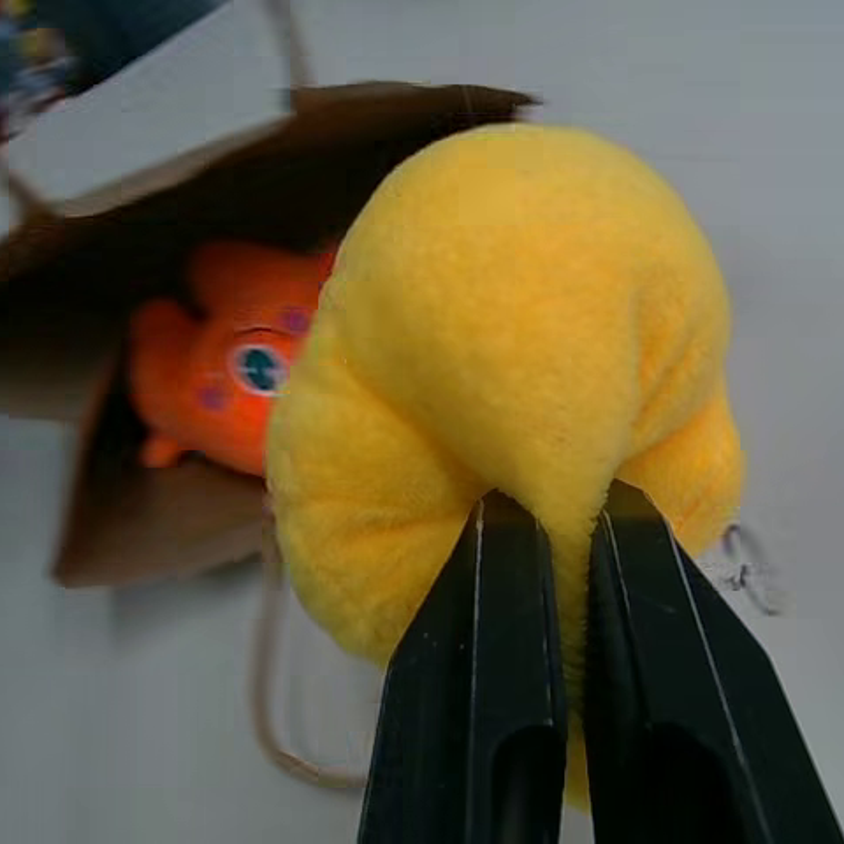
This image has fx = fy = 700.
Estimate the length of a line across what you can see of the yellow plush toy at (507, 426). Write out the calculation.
Real size ≈ 7.7 cm
Opposite edges: (314, 326), (718, 536)
Size in the image = sqrt((718 - 314)^2 + (536 - 326)^2) = 455 px
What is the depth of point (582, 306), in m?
0.085
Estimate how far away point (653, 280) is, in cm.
9.4
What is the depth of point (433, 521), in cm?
10.1
